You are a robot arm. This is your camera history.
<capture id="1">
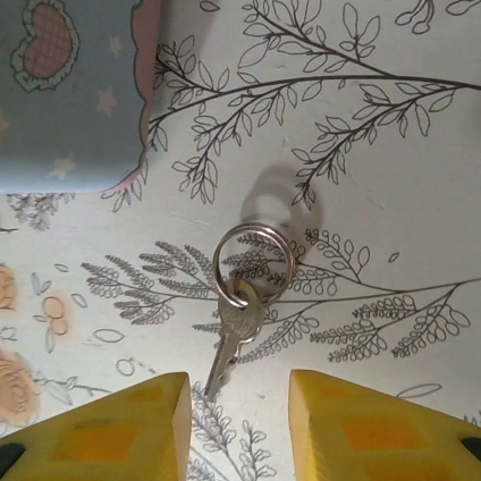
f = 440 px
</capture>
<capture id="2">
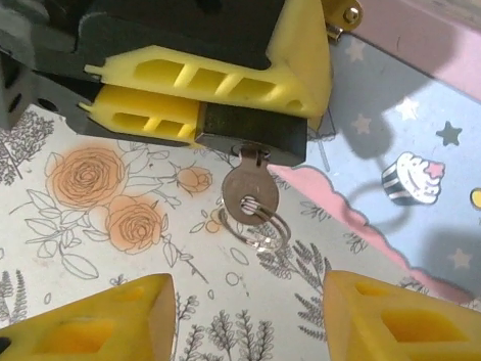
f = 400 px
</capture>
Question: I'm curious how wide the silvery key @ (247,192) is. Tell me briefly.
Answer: The silvery key @ (247,192) measures 1.4 cm across.

